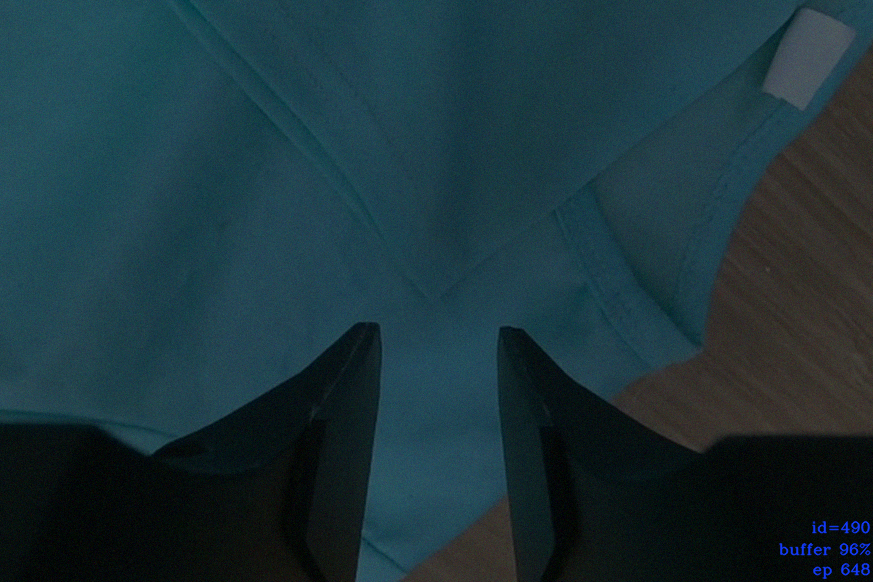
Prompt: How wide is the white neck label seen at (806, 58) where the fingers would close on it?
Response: 18 mm.

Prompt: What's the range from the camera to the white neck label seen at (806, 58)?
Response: 181 mm.

